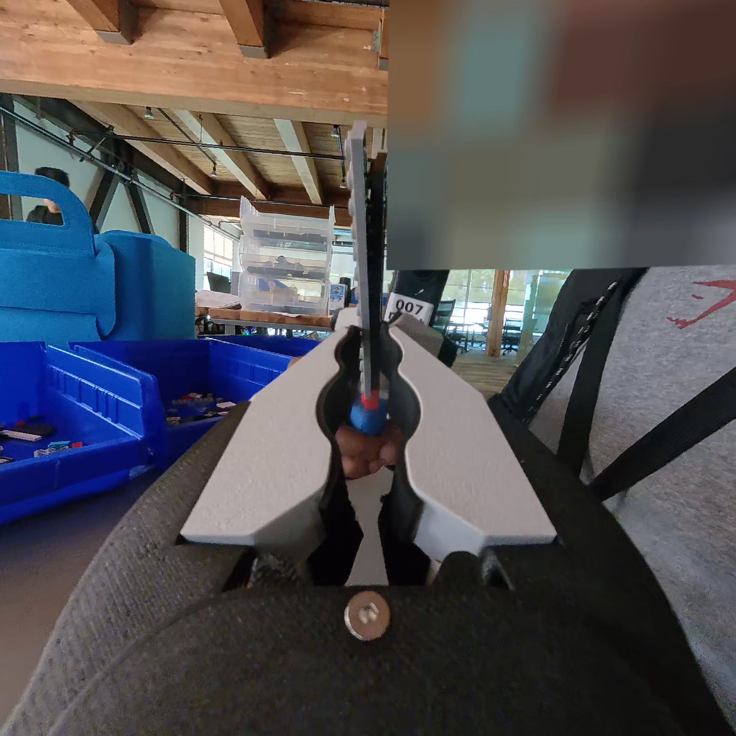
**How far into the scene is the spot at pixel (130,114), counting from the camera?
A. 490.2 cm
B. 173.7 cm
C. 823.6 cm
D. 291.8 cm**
A

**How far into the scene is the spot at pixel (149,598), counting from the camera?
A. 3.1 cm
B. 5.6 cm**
B

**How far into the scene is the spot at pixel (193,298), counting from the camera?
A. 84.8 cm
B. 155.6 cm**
A

